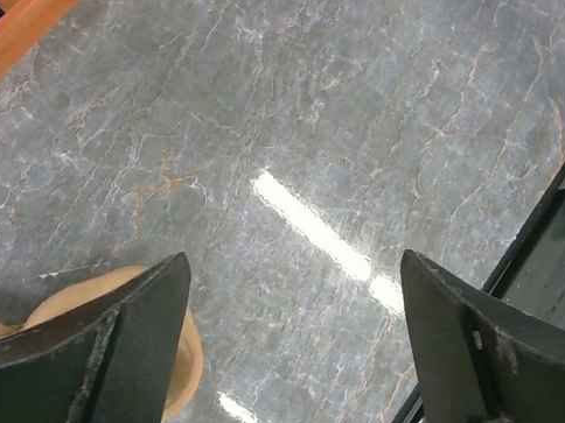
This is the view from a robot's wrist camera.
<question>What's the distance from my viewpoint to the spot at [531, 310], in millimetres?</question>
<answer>about 474 mm</answer>
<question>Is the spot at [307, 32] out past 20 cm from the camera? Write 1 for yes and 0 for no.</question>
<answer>1</answer>
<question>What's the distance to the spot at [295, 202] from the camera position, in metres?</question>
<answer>about 0.409 m</answer>
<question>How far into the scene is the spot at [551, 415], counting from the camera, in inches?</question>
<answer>about 2.4 in</answer>
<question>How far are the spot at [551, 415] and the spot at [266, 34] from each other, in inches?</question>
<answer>about 15.6 in</answer>
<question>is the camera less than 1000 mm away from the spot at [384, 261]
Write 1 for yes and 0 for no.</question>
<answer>1</answer>
